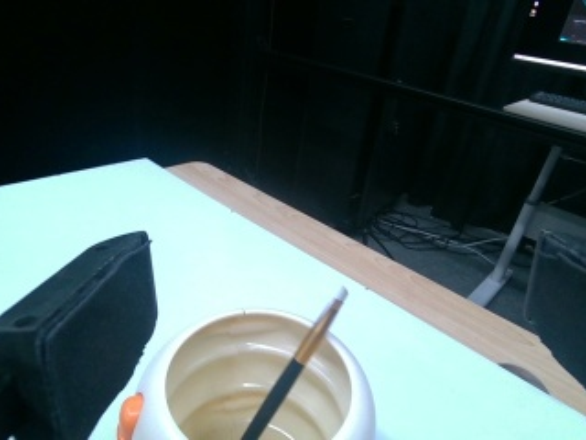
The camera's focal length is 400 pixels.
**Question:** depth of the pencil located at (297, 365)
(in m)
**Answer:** 0.19 m.

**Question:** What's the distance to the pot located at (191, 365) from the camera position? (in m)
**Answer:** 0.20 m.

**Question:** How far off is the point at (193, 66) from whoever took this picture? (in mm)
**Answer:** 1173 mm.

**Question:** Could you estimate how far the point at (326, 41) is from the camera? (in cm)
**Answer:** 144 cm.

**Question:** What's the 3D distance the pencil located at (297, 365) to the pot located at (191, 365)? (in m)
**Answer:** 0.05 m.

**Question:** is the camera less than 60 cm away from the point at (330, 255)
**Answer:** Yes.

